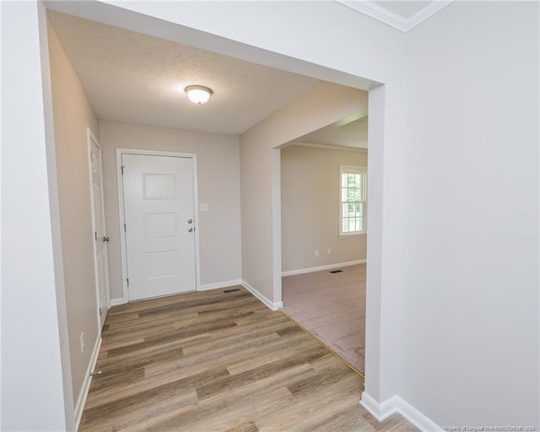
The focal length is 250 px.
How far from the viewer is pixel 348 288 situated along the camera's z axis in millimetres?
3947

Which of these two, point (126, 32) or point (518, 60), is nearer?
point (518, 60)

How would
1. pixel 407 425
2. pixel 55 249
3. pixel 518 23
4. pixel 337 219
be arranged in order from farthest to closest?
pixel 337 219, pixel 407 425, pixel 518 23, pixel 55 249

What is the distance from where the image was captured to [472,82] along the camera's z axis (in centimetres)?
124

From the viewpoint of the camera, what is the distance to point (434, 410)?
58.6 inches

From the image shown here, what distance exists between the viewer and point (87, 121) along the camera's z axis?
2445 mm

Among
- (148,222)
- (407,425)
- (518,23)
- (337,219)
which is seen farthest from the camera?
(337,219)

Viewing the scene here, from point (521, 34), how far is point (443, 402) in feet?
6.24

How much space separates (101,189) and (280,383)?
118 inches

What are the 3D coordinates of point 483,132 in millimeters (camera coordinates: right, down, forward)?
(1036, -407, 1207)

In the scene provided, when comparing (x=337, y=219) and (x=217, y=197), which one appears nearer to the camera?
(x=217, y=197)

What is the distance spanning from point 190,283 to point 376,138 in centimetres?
334

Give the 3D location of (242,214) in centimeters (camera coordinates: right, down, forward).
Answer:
(-45, -2, 406)

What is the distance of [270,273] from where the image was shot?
10.8 ft

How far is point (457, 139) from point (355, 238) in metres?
4.24

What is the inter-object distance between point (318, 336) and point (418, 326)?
4.07ft

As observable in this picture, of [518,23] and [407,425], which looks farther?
[407,425]

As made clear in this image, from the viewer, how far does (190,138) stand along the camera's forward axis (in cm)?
373

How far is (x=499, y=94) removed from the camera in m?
1.15

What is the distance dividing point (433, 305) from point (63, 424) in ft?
5.97

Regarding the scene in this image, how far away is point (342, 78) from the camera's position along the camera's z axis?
145 centimetres

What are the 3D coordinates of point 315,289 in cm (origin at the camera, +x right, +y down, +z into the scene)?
(72, 115, 389)

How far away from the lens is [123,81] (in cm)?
221
